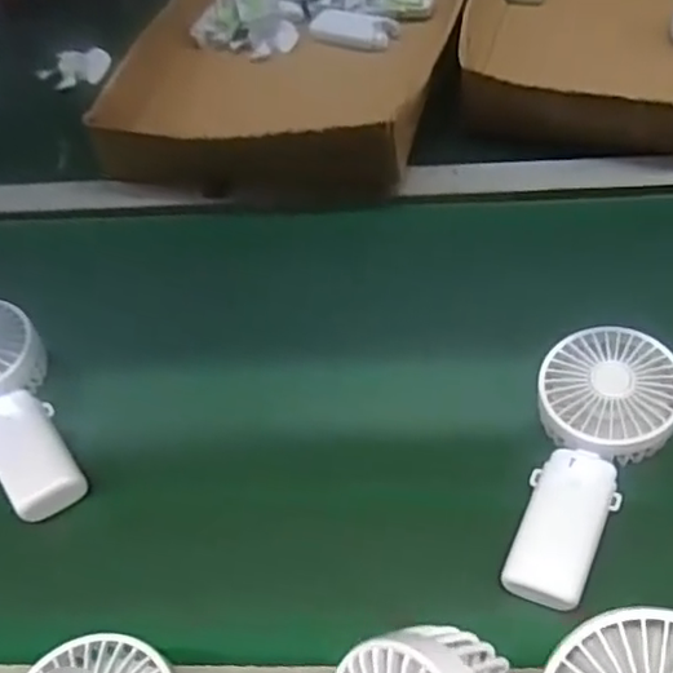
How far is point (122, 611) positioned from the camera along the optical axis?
1.651ft

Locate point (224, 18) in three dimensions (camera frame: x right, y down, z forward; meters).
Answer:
(-0.112, -0.322, 0.869)

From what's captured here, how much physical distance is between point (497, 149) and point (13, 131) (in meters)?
0.53

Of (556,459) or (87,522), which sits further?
(87,522)

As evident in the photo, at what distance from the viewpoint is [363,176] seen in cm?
66.4

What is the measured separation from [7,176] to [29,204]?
17.6cm

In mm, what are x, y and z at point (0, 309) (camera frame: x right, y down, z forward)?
(-233, -15, 575)

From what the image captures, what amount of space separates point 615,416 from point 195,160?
42.6 centimetres

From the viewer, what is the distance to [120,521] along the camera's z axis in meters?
0.52

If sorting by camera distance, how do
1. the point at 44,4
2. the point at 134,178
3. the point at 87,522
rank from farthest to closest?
1. the point at 44,4
2. the point at 134,178
3. the point at 87,522

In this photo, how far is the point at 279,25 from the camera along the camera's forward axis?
84.4 cm

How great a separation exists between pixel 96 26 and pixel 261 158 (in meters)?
0.49

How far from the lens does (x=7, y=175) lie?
2.918ft

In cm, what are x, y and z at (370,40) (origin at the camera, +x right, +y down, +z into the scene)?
(3.7, -29.0, 82.0)

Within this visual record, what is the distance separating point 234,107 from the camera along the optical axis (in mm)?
774

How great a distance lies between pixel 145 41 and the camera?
0.84 metres

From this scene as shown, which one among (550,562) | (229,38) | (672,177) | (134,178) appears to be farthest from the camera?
(229,38)

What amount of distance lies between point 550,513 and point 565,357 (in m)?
0.11

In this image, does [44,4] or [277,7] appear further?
[44,4]

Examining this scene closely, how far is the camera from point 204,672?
440mm

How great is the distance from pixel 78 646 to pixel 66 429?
0.609 ft

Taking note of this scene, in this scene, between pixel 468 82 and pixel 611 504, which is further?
pixel 468 82

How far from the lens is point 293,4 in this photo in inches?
34.05
